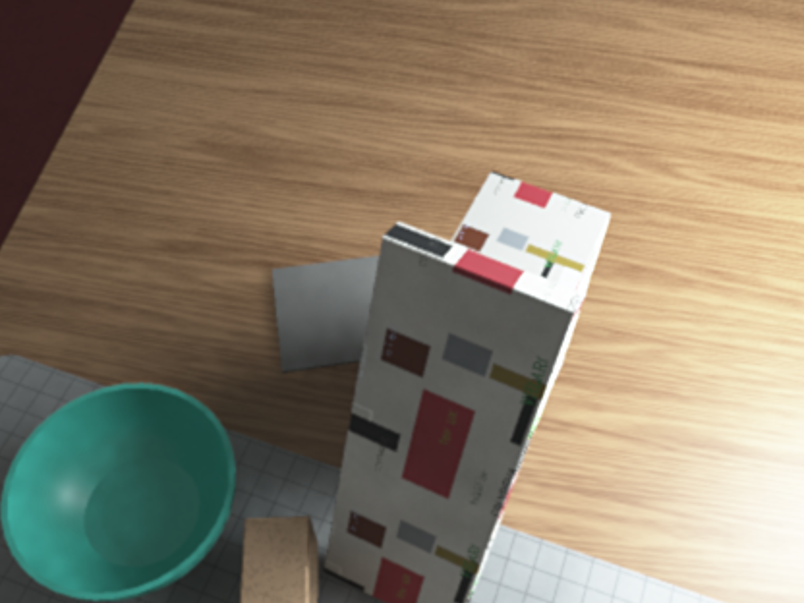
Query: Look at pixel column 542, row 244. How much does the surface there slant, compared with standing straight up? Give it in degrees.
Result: 90
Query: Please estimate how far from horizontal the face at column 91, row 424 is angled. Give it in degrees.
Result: 65
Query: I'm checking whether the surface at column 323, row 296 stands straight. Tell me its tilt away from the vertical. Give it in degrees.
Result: 90
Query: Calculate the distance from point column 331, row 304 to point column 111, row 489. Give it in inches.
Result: 6.6
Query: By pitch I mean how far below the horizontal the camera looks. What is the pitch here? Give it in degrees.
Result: 56
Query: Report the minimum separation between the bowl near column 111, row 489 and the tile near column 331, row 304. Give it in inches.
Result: 2.5
